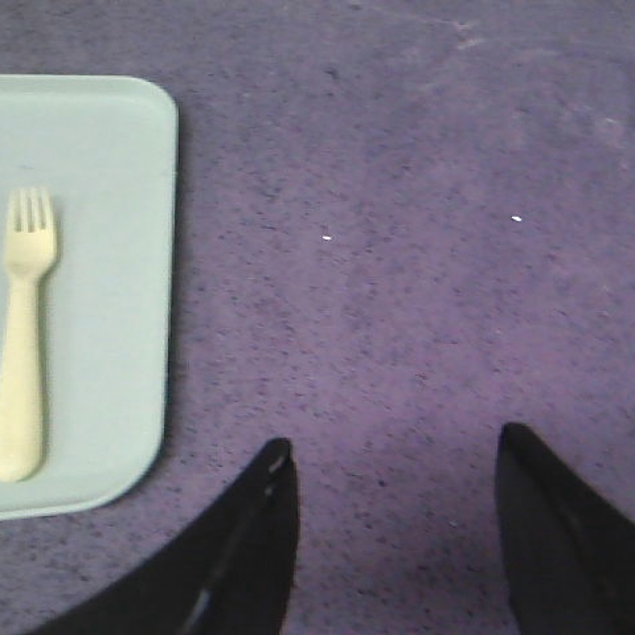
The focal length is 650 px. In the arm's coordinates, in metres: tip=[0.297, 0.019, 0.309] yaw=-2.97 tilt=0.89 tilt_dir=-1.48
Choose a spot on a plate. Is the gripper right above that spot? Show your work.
Plate: at (86, 138)
Going straight down, the gripper lands at: (367, 606)
Offset right in the image ≈ -0.169 m
Offset up in the image ≈ 0.255 m
Image right, in the arm's axes = (cos(yaw), sin(yaw)) = (cos(-2.97), sin(-2.97)) = (-0.985, -0.171)
Image up, in the arm's axes = (-sin(yaw), cos(yaw)) = (0.171, -0.985)
Move = offset right × image right + offset up × image up = -0.169 × (-0.985, -0.171) + 0.255 × (0.171, -0.985) = (0.210, -0.222) m
Goal = tip + move = (0.297, 0.019) + (0.210, -0.222) = (0.507, -0.203) m
Length of the move = √(0.210² + (-0.222)²) = 0.306 m
Lined up (within 0.02 m)? 0.306 ≥ 0.02, so no
